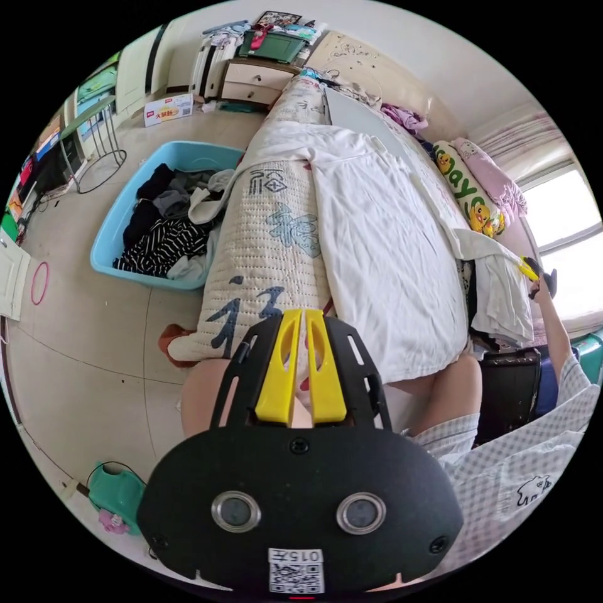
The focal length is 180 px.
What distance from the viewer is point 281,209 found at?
0.244 metres

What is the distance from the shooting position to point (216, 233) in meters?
0.475

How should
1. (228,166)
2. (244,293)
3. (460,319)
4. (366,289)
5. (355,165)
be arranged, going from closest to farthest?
(244,293)
(366,289)
(355,165)
(460,319)
(228,166)

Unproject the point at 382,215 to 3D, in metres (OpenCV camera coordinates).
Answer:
(0.167, -0.196, 0.323)

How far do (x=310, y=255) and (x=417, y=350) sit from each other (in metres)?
0.274

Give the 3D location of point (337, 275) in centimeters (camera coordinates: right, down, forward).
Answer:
(4.6, -4.4, 23.4)

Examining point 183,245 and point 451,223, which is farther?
point 451,223

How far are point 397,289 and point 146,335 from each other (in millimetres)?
837

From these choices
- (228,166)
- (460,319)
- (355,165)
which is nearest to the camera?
(355,165)

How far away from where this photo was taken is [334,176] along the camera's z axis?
0.298 m

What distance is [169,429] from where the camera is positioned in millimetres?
472

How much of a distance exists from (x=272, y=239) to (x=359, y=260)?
0.439 feet

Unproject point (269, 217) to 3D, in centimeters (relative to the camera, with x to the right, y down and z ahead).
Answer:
(-5.1, -13.2, 23.7)

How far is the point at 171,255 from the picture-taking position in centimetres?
44.3

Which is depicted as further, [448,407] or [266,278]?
[448,407]

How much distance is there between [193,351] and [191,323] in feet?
1.652

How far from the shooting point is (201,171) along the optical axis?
518 mm

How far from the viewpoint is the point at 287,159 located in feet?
0.921

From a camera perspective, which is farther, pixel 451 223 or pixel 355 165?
pixel 451 223

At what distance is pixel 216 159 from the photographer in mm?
492

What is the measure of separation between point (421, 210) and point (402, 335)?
0.439 meters

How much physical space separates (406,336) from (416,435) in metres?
0.355

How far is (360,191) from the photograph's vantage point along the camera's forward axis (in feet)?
1.032
